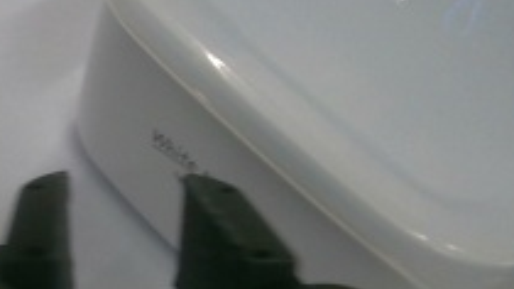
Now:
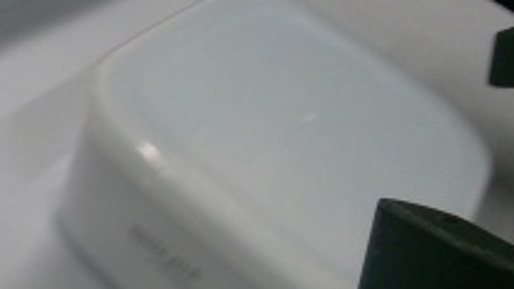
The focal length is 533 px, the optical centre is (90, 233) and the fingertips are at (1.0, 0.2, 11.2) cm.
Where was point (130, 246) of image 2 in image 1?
[152, 156]
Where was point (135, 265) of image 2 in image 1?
[160, 187]
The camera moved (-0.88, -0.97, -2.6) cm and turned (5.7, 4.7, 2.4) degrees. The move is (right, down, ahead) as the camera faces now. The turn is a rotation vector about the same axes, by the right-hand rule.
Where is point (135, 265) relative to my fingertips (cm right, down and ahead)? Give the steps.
Match in image 1: (160, 187)
Lens distortion: small
With the camera's turn undone = (160, 187) rotated by (-5.7, -4.7, -2.4) degrees = (115, 238)
Parallax in y = 238 - 265 = -27 px
Pixels from centre = 238 - 233 = 5 px
Depth = (focal length × move down - pixels from centre × move ahead) / parallax = (533 × (-0.97) - 5 × (-2.6)) / (-27) = (-517.01 - (-13)) / (-27) = -504.01 / (-27) = 18.7 cm
Right of the camera = (x - centre x) × depth / focal length = (135 - 90) × 18.7 / 533 = 1.6 cm
Down from the camera = (y - centre y) × depth / focal length = (265 - 233) × 18.7 / 533 = 1.1 cm
From the fingertips = (right, down, depth) - fingertips = (1.6, 1.1, 18.7) - (1.0, 0.2, 11.2) = (0.6, 0.9, 7.5) cm
If I closed now, would that point be between the fingertips? no
